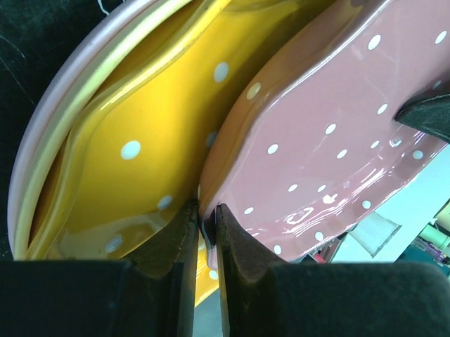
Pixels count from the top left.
Input: If the camera panned left, would the pink plate at pixel <314, 156>'s distance from the centre of the view grow?
Output: Yes
Input: Is it true that the part of the pink plate at pixel <314, 156> is anywhere but the right half of the image?
Output: No
